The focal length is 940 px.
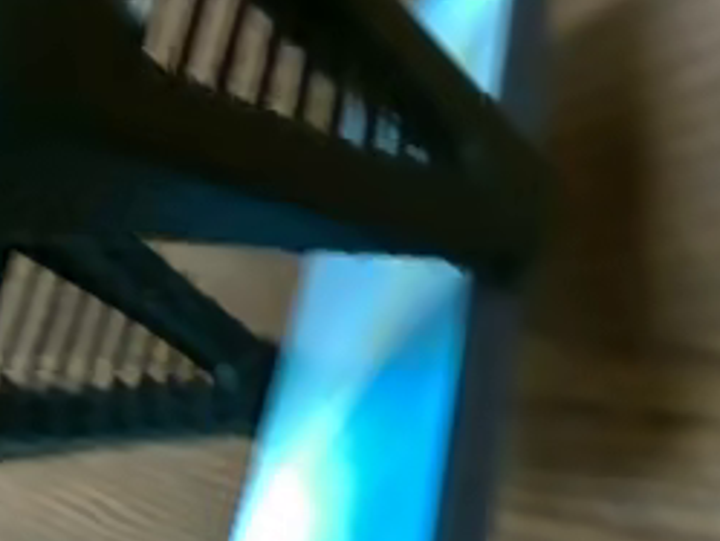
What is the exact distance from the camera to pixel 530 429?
201 millimetres

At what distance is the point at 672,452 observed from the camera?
175 millimetres

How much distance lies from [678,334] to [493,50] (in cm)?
6.9

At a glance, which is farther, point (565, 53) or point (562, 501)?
point (565, 53)

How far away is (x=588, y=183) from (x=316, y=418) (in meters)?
0.09

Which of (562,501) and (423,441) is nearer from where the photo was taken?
(423,441)

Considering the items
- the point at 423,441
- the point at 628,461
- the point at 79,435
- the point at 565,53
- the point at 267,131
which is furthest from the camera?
the point at 565,53

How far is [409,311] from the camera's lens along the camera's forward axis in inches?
5.54

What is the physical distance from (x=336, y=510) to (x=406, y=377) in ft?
0.07

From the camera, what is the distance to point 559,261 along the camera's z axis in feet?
0.69

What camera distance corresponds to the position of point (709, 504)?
0.17 metres

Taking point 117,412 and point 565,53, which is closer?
point 117,412

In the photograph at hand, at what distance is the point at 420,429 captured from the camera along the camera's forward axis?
0.12 metres

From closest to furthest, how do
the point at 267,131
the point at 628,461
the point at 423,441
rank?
1. the point at 267,131
2. the point at 423,441
3. the point at 628,461

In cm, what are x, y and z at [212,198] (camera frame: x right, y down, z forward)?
(-1.5, -0.7, 9.7)

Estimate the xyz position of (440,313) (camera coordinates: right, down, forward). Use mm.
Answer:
(11, 6, 131)

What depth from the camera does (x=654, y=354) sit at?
18.4 cm

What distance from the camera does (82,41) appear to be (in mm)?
81

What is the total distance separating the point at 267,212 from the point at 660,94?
0.13 meters

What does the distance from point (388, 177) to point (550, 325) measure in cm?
10.6

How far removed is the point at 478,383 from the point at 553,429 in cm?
8.2

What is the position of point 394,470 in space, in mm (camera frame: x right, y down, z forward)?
(5, 27, 124)

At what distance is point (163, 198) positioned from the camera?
0.312 feet
